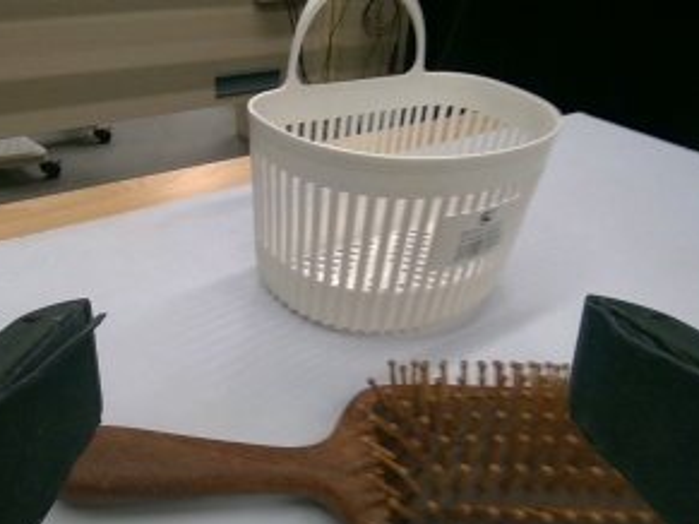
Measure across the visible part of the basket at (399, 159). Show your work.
Physical size ≈ 15.2 cm
Edges: (255, 97), (510, 247)
Apparent size = √((510 - 255)² + (247 - 97)²) = 296 px
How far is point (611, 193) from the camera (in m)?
0.428
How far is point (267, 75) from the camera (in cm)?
153.3
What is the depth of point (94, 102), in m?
1.320
